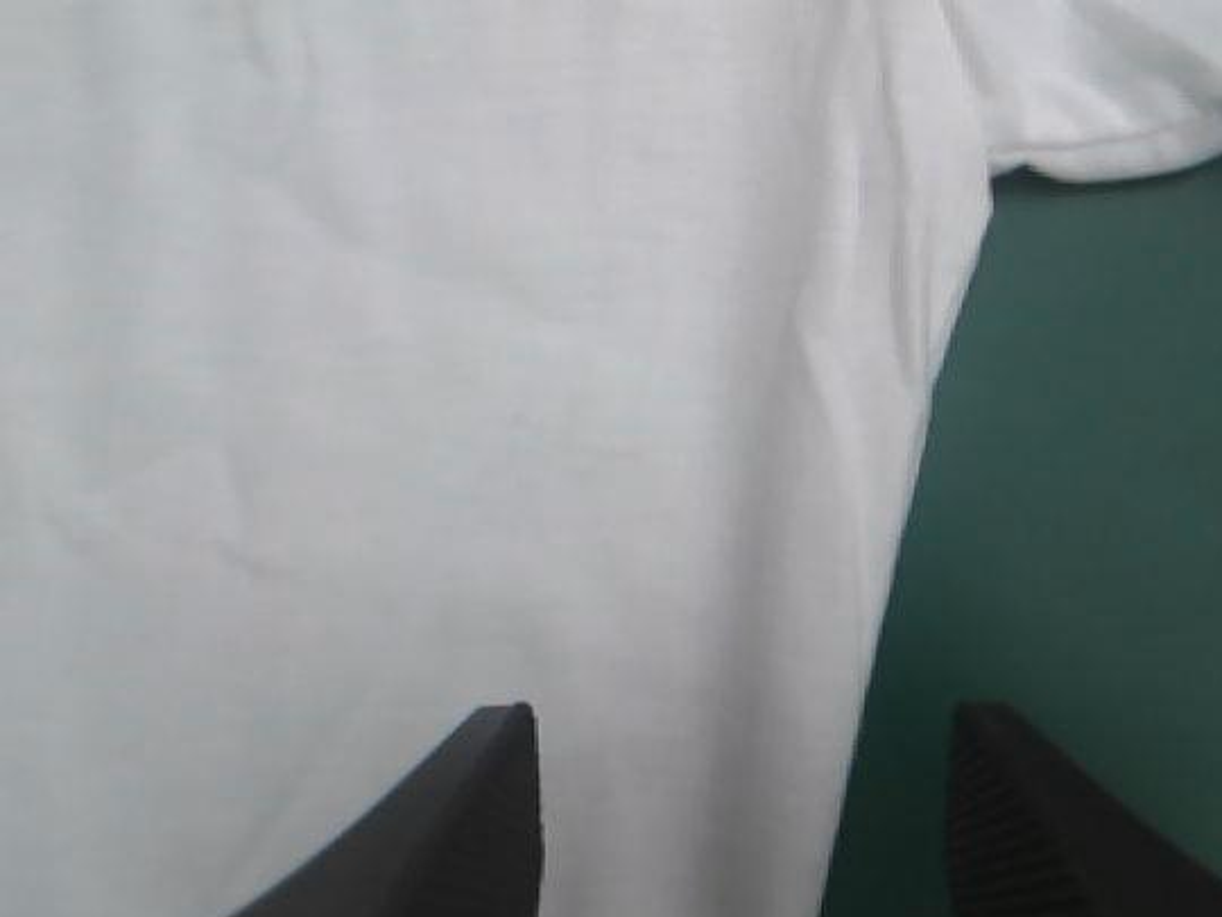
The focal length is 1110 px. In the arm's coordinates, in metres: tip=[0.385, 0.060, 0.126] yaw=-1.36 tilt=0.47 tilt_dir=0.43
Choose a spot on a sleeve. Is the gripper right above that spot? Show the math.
Sleeve: pixel (1220, 93)
Where the gripper would land: (763, 732)
Offset right in the picture: about 0.068 m
Offset up in the picture: about 0.100 m
Picture right, in the arm's axes = (cos(yaw), sin(yaw)) = (cos(-1.36), sin(-1.36)) = (0.209, -0.978)
Picture up, in the arm's axes = (-sin(yaw), cos(yaw)) = (0.978, 0.209)
Move = offset right * picture right + offset up * picture up = 0.068 * (0.209, -0.978) + 0.100 * (0.978, 0.209) = (0.112, -0.046) m
New position = tip + move = (0.385, 0.060) + (0.112, -0.046) = (0.497, 0.014) m
Distance to move = sqrt(0.112^2 + (-0.046)^2) = 0.121 m
Lined up (within 0.02 m)? 0.121 >= 0.02, so no
